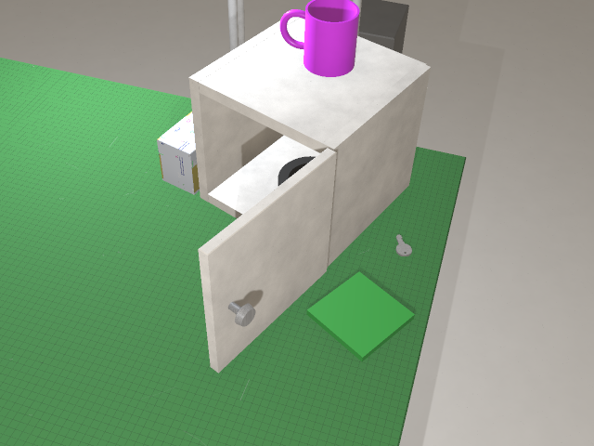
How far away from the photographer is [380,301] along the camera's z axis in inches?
38.27

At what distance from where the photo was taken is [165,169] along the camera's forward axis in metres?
1.126

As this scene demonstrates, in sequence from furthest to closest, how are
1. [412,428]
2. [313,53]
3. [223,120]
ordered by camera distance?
[412,428] > [223,120] > [313,53]

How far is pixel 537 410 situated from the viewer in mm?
1653

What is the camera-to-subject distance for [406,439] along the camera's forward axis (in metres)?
1.591

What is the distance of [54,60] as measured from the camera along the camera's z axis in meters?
2.632

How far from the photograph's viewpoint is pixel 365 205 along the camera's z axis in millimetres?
1039

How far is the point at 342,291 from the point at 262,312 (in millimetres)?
131

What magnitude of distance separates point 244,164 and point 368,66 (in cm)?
27.2

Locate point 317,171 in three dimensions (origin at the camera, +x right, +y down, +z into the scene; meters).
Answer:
(0.025, -0.061, 0.847)

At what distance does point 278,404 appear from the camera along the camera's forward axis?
0.867 metres

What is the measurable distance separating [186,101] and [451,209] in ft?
1.713

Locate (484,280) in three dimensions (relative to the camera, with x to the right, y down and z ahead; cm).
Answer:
(50.9, 15.5, 193.1)

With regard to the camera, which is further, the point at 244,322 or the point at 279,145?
the point at 279,145

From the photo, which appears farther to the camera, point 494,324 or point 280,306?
point 494,324

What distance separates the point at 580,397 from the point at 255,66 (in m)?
1.182

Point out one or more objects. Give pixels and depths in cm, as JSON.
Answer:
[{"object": "mug", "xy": [326, 37], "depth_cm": 93.5}]

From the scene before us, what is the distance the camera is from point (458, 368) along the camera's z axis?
5.670 feet
